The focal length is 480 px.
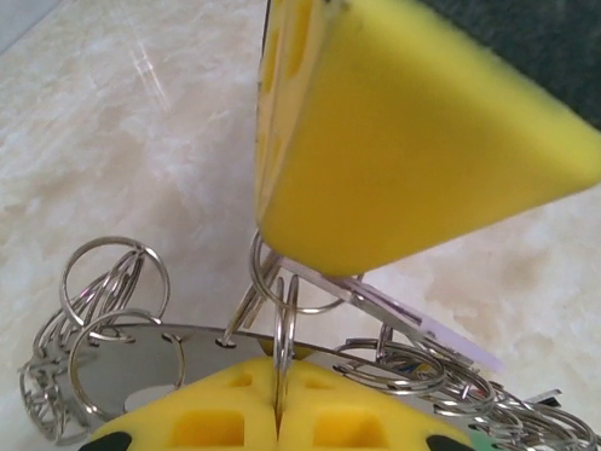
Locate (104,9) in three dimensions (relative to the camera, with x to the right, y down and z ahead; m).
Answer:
(-0.236, -0.261, 0.551)

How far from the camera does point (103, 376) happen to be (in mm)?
137

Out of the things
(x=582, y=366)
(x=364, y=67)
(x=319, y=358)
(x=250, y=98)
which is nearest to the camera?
(x=364, y=67)

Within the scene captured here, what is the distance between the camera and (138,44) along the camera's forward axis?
19.01 inches

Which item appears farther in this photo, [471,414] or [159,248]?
[159,248]

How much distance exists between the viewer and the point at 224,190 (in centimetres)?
33.1

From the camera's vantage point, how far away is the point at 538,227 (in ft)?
0.894

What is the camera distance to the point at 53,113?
0.427 meters

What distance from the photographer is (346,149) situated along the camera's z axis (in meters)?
0.050

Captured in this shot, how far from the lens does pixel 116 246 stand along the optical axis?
1.033ft

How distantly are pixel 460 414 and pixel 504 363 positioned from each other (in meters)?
0.115

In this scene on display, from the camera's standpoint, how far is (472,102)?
0.042 m

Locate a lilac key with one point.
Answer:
(446, 340)

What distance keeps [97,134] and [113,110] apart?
0.032 m

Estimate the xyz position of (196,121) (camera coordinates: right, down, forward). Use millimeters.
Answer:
(-85, -85, 384)

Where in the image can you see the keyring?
[144, 354]

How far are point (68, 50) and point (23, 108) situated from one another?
0.326 feet

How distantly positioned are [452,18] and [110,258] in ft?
1.000

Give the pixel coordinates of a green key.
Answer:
(491,449)

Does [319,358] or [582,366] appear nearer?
[319,358]
